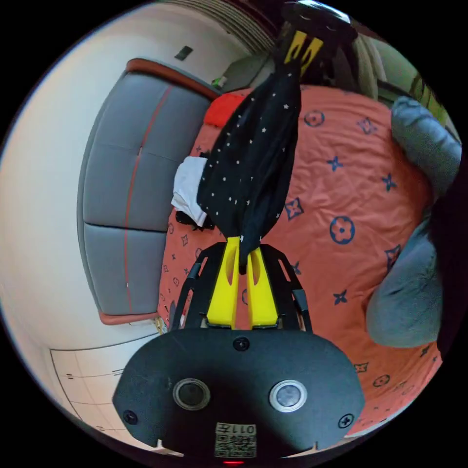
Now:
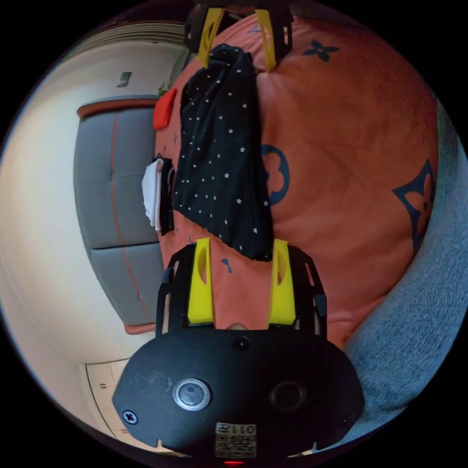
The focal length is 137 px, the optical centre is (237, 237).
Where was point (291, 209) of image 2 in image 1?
[351, 248]
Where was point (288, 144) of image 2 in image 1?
[358, 221]
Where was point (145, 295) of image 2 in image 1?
[133, 284]
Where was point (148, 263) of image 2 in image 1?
[147, 251]
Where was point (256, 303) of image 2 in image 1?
[316, 293]
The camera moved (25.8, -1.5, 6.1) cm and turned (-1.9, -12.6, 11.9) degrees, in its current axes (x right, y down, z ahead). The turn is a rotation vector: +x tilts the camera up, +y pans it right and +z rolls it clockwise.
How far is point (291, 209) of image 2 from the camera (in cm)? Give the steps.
In image 1: (351, 248)
Lens distortion: too large to triangulate
Estimated depth ≈ 12.5 cm
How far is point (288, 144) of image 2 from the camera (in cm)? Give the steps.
In image 1: (358, 221)
Lens distortion: too large to triangulate
Estimated depth ≈ 10.8 cm
